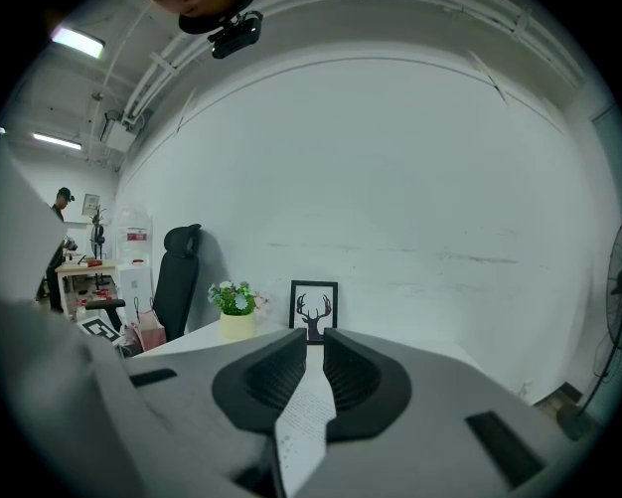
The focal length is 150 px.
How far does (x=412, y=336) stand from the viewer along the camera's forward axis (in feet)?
1.335

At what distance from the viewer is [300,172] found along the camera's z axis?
54.2cm

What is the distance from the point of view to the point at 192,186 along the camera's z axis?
0.745m

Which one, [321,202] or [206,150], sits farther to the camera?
[206,150]

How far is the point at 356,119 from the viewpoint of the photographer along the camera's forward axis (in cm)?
48.6

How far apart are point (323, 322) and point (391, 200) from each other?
1.492ft

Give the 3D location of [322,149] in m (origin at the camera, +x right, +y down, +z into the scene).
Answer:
(0.044, -0.385, 0.521)

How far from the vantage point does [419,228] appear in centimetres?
42.1

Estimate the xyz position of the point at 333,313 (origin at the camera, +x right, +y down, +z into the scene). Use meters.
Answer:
(0.071, 0.206, 0.452)

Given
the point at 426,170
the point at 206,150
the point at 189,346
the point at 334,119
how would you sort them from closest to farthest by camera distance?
1. the point at 189,346
2. the point at 426,170
3. the point at 334,119
4. the point at 206,150

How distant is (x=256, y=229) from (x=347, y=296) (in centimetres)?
43.1

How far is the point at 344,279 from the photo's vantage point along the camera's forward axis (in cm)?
48.4

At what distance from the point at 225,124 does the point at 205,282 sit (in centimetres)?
93.9

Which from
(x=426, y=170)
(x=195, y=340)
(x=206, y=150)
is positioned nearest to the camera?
(x=195, y=340)

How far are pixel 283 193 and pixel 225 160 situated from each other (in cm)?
44.3

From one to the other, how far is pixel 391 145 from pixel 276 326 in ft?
2.625

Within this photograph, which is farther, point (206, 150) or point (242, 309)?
point (206, 150)

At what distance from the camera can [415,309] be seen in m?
0.412

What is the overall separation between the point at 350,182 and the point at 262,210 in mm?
351

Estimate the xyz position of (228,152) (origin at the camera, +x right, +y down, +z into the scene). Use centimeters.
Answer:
(-44.1, -51.7, 66.6)

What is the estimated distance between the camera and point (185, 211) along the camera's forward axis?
75.2cm

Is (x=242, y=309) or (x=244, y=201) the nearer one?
(x=242, y=309)

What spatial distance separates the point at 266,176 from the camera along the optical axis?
0.585 m
